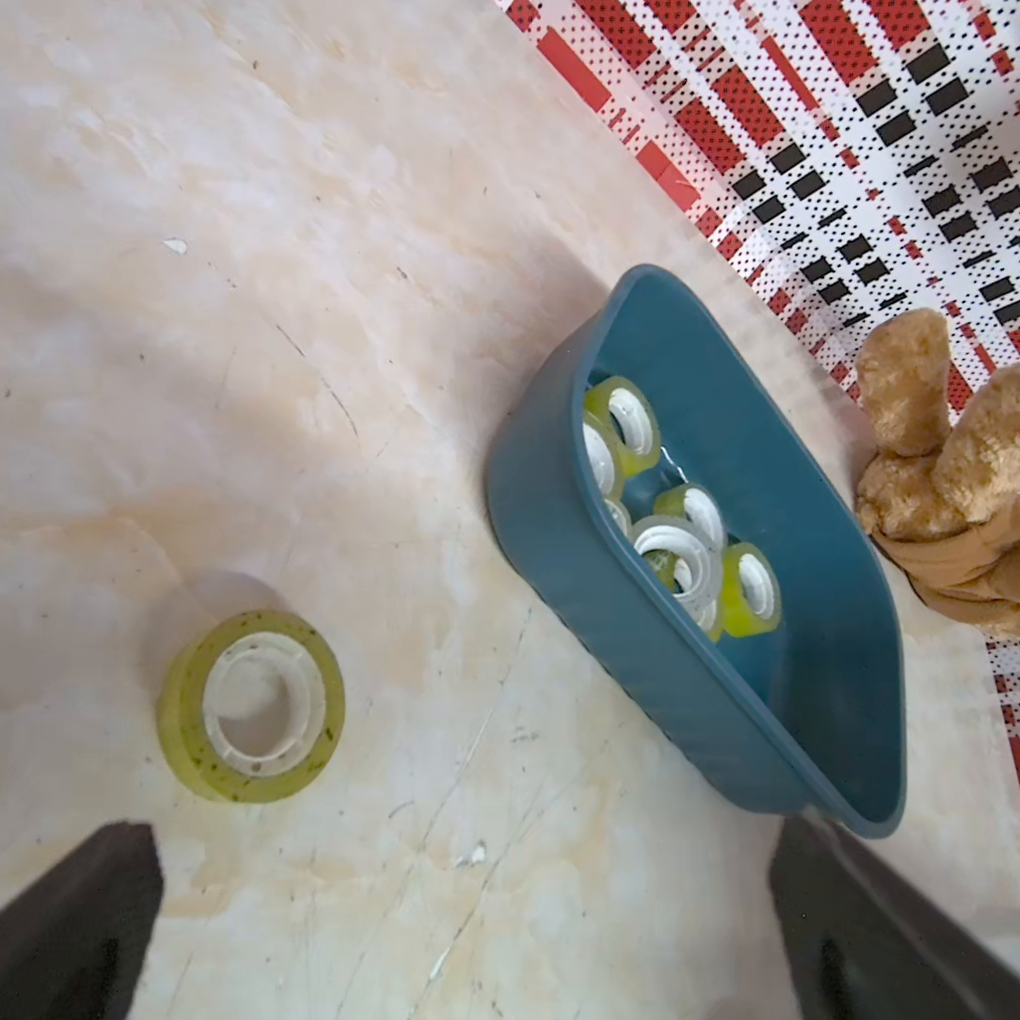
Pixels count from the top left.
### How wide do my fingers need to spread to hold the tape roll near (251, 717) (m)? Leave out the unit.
0.050

